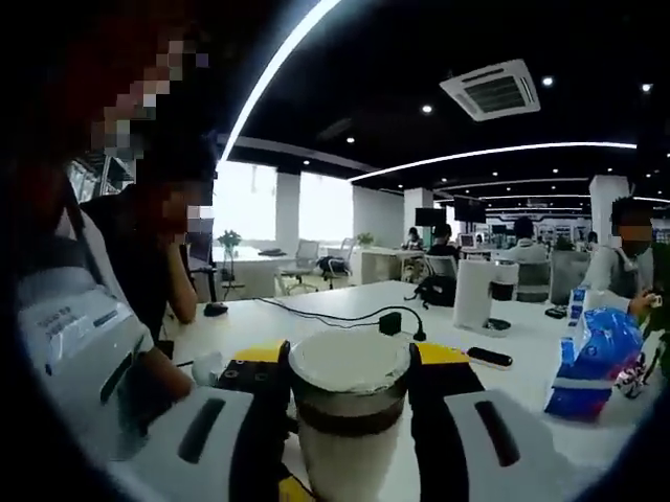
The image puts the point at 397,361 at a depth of 0.09 m.
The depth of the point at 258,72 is 1.92 m.
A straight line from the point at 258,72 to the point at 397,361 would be 3.06 m long.
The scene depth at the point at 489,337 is 0.49 m.
